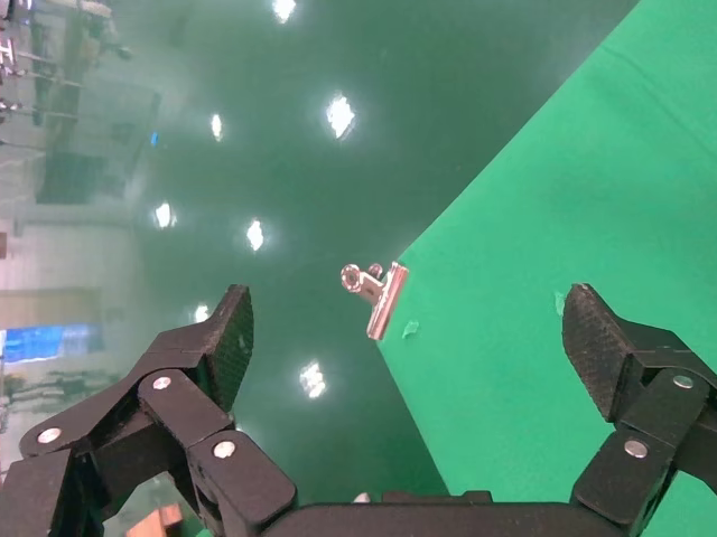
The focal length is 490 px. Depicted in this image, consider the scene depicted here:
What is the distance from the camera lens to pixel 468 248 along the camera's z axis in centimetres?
38.4

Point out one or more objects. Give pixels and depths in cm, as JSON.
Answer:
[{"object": "metal clip", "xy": [379, 298], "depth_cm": 45.9}]

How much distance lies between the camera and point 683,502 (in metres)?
0.280

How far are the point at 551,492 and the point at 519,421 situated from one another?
54mm

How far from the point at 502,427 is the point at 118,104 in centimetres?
97.8

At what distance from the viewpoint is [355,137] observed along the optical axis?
0.477m

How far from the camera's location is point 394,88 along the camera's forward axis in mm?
436

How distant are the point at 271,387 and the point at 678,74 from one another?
52.0cm

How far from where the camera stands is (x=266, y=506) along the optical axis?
75 mm

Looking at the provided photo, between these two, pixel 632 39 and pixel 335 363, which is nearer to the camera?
pixel 632 39

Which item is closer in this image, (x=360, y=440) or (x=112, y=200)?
(x=360, y=440)

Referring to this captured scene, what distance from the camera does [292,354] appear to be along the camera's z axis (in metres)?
0.576

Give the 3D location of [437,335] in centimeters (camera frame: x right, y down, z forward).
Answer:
(6.7, 5.7, 41.1)

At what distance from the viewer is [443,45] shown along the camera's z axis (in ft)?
1.296

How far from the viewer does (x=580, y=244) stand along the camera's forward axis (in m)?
0.318

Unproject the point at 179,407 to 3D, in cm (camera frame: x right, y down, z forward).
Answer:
(-3.6, 2.8, 9.9)

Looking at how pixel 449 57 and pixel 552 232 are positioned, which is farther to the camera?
pixel 449 57

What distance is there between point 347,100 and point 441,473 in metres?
0.361
